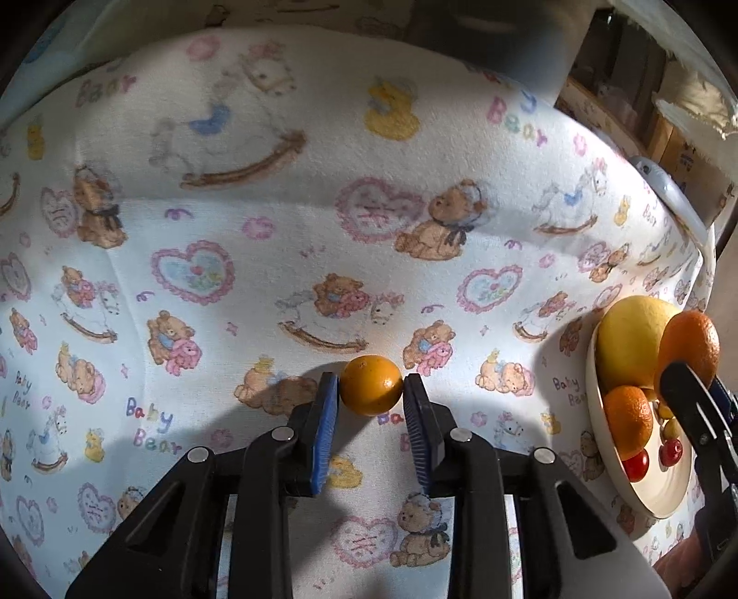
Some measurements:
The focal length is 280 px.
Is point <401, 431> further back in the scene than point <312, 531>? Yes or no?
Yes
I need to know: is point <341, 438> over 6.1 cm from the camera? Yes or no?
Yes
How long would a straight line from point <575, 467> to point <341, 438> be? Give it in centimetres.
15.0 cm
